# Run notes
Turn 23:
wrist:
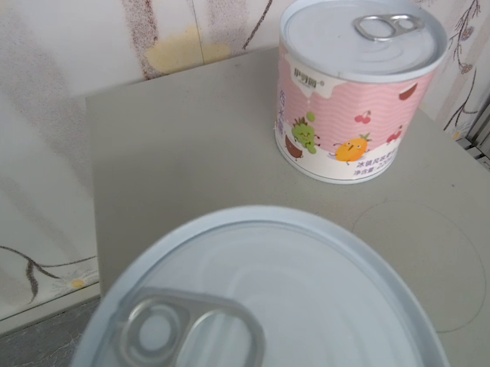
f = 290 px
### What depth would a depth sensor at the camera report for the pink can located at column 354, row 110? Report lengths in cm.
12.3 centimetres

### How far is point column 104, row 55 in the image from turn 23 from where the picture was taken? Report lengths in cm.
29.1 centimetres

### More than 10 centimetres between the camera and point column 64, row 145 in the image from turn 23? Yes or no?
Yes

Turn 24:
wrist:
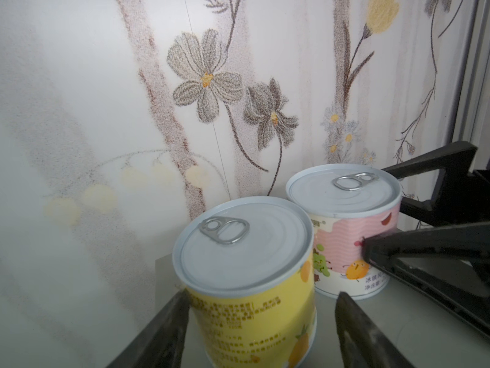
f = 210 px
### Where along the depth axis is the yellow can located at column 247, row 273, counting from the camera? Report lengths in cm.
9.0 centimetres

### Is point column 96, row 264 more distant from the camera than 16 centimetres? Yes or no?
Yes

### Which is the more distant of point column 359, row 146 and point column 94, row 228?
Point column 359, row 146

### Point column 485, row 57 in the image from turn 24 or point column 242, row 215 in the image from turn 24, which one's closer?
Point column 242, row 215 in the image from turn 24

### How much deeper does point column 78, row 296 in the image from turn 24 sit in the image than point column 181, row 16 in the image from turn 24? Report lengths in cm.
4.5 centimetres

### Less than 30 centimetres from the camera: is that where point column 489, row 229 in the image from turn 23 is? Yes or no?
Yes

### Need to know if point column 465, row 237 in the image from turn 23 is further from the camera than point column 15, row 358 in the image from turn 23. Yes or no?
No

